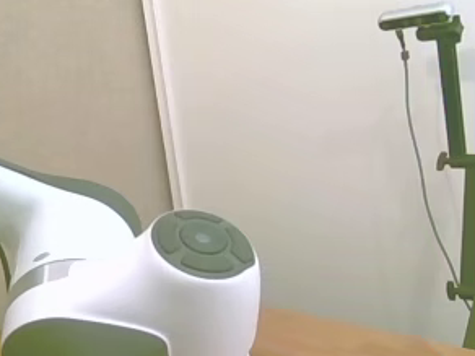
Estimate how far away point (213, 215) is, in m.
0.436
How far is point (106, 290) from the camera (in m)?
0.404
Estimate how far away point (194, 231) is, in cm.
41.6
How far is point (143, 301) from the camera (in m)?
0.403
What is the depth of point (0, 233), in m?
0.490
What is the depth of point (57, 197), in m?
0.483
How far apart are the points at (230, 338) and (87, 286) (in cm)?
10.1
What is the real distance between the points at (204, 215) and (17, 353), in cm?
14.9
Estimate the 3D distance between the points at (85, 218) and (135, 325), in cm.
10.3
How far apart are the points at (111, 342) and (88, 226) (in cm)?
9.9
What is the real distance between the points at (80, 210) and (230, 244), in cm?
12.8
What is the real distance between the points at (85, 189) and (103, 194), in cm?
1.4
